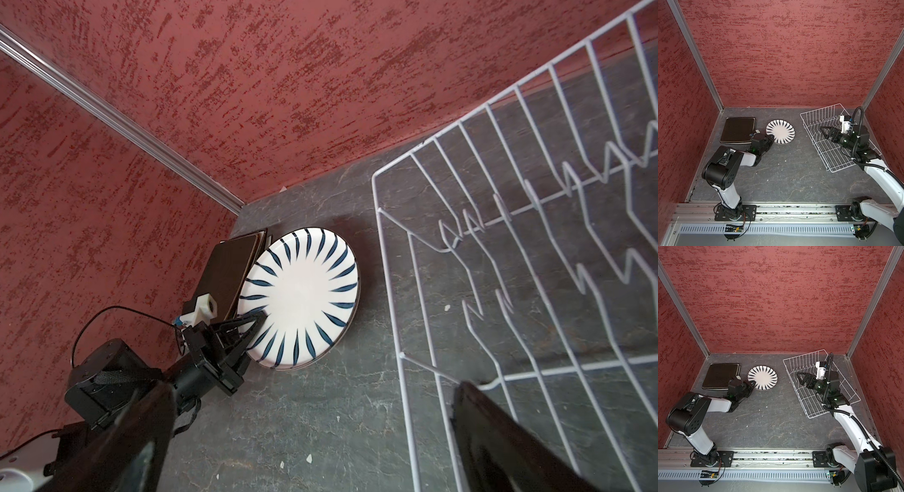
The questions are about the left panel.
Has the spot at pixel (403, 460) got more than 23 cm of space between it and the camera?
yep
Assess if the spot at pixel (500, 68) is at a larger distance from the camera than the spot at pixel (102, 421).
yep
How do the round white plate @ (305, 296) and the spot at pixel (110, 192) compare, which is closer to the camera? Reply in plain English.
Closer: the round white plate @ (305, 296)
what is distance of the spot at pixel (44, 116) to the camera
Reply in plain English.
It's 59.4 cm away.
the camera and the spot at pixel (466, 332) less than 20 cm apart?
nope
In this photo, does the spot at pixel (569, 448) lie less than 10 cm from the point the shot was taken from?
nope
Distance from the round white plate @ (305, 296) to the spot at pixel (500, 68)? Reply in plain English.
Estimated: 40.2 cm.
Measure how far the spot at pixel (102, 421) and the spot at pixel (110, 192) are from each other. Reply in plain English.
Around 56.4 cm.
